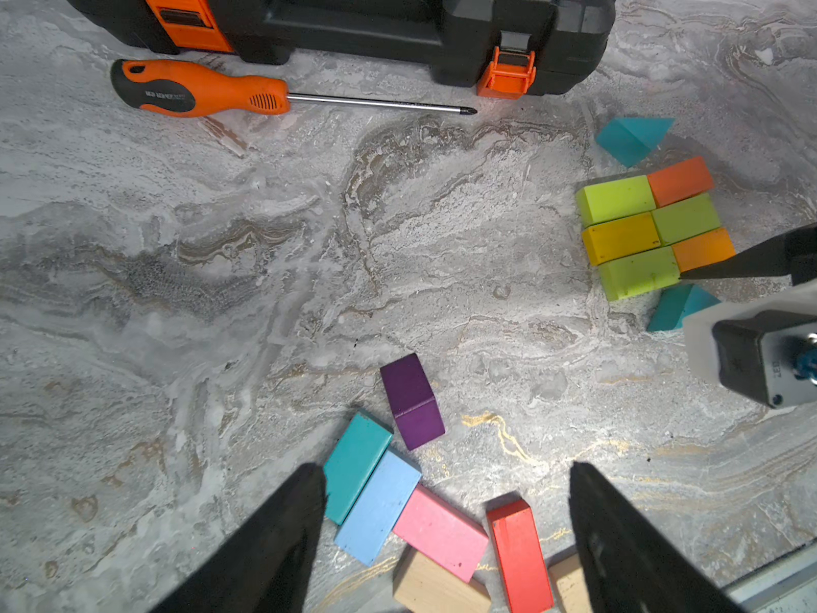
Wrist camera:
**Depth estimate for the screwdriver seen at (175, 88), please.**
23.3 centimetres

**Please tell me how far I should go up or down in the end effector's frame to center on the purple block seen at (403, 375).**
Down: 7.2 centimetres

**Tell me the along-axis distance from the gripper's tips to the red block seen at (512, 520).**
8.1 centimetres

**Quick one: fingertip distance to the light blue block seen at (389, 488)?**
15.7 centimetres

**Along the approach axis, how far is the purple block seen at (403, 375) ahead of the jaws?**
12.8 centimetres

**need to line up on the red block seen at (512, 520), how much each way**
Right: 4.4 centimetres, down: 15.0 centimetres

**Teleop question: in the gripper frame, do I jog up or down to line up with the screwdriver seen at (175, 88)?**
Up

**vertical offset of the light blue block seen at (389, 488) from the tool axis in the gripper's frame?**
Down: 12.5 centimetres

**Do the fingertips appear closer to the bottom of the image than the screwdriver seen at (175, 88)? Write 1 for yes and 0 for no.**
1

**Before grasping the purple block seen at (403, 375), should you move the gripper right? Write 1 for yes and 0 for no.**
0

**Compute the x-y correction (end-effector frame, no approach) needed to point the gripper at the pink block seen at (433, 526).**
Left: 1.0 centimetres, down: 14.7 centimetres

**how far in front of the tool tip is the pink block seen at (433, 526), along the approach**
7.5 centimetres

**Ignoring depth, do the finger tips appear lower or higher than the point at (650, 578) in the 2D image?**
Higher

